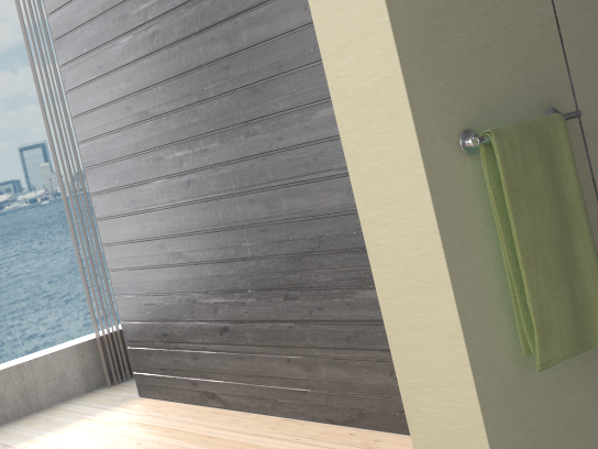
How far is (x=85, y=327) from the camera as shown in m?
33.7

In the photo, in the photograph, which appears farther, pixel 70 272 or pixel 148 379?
pixel 70 272

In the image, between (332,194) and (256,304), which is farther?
(256,304)

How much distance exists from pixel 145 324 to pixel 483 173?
3.11 m

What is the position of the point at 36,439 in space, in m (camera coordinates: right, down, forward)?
(-1.17, 0.96, 4.48)

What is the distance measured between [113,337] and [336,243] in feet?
7.57

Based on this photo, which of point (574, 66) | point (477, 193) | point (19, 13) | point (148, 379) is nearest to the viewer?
point (574, 66)

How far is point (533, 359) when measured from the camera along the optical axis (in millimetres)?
1757

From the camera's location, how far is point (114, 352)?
209 inches

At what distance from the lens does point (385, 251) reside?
1.77 m

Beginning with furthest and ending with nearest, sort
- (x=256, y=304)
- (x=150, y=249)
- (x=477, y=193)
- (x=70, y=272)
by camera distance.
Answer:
(x=70, y=272)
(x=150, y=249)
(x=256, y=304)
(x=477, y=193)

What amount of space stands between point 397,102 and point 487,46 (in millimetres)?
235

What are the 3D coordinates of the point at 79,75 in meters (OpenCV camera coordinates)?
(-1.02, -0.70, 4.55)

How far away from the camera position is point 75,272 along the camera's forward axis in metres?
33.5

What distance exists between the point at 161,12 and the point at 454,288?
2534 mm

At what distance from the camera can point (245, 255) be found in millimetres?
3784

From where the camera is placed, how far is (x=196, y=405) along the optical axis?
14.4ft

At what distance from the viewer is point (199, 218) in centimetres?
399

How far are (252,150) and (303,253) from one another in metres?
0.43

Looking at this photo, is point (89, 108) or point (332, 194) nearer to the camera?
point (332, 194)

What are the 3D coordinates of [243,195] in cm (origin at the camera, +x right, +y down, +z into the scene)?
(-21, -11, 370)

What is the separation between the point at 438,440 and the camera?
178 cm

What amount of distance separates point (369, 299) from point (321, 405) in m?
0.57
